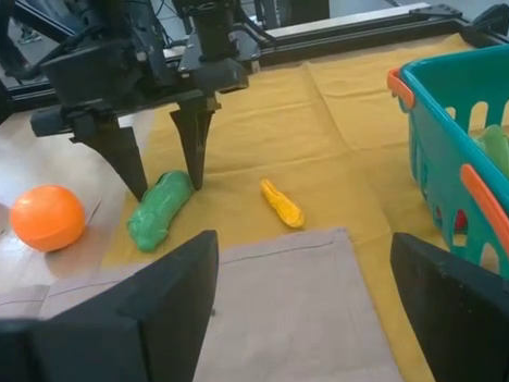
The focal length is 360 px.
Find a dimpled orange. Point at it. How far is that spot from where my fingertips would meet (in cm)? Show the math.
Where the fingertips would meet: pixel (309, 253), depth ≈ 10.9 cm
Dimpled orange: pixel (48, 211), depth ≈ 28.0 cm
Ahead = object depth - fingertip depth = 28.0 - 10.9 = 17.1 cm
Right of the fingertips ≈ -19.1 cm
Down from the fingertips ≈ -0.4 cm
Distance = √(ahead² + right² + down²) = √(17.1² + (-19.1)² + (-0.4)²) = 25.6 cm
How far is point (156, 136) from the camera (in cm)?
42.4
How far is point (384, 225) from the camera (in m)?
0.262
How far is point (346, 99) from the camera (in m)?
0.419
